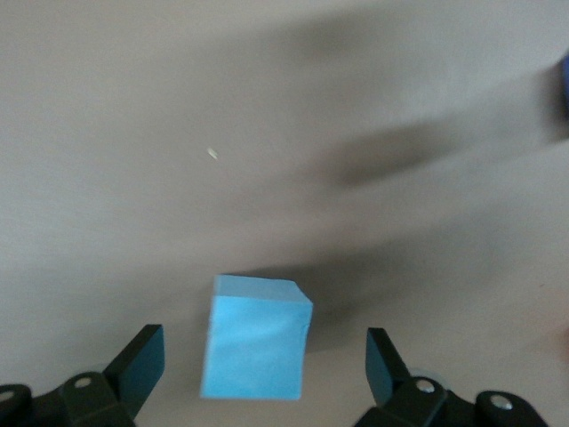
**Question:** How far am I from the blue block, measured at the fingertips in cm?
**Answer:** 2.2

